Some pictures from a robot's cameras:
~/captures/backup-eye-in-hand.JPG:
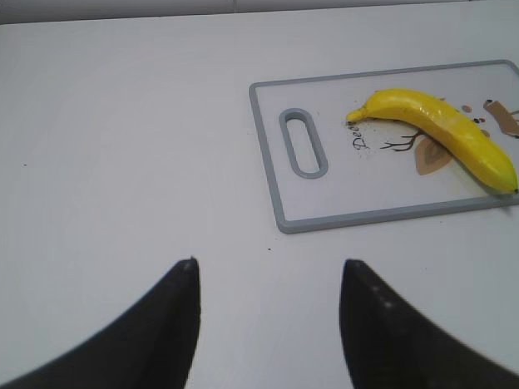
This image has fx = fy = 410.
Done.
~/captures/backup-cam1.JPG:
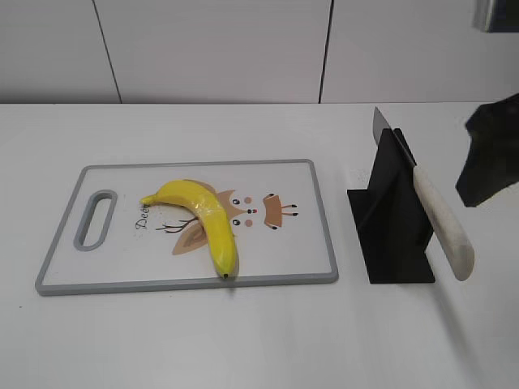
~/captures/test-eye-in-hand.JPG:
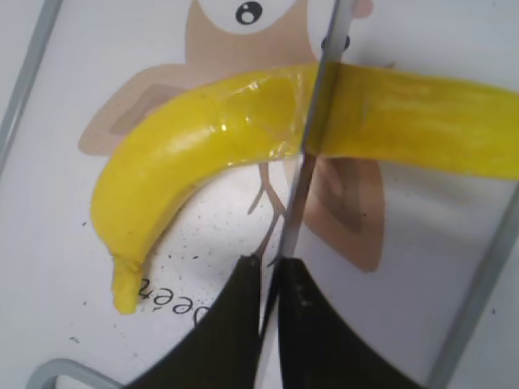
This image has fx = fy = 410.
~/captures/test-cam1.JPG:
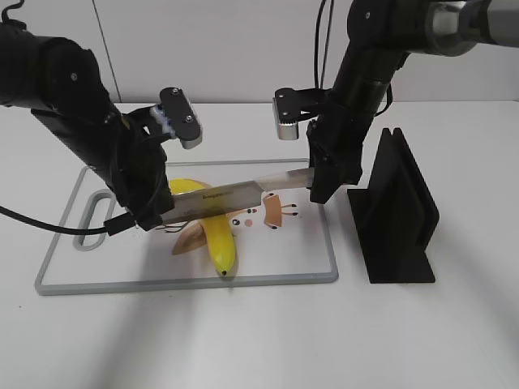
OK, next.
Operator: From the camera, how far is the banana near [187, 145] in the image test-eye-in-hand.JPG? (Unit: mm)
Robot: about 142 mm
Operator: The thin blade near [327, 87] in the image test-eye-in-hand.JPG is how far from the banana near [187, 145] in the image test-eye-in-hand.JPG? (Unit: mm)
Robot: about 52 mm
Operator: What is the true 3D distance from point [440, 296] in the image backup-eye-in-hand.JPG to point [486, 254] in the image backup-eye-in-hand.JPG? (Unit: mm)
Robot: about 69 mm
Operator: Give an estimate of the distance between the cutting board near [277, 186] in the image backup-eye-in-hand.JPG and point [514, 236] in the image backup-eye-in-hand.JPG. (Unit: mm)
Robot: about 233 mm
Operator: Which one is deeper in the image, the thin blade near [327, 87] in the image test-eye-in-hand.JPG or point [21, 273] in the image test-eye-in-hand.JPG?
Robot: point [21, 273] in the image test-eye-in-hand.JPG
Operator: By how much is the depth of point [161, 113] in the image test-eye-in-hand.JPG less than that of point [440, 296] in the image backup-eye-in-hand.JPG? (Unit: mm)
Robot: 214 mm
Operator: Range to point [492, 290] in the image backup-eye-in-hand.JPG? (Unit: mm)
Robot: about 362 mm
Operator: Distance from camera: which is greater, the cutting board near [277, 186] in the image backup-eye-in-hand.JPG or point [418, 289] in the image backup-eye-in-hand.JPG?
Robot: the cutting board near [277, 186] in the image backup-eye-in-hand.JPG
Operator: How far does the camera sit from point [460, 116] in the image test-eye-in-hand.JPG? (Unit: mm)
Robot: about 130 mm
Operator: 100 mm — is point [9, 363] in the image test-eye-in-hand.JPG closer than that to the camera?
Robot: no
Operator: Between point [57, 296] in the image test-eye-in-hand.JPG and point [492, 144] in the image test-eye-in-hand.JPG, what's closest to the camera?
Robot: point [492, 144] in the image test-eye-in-hand.JPG
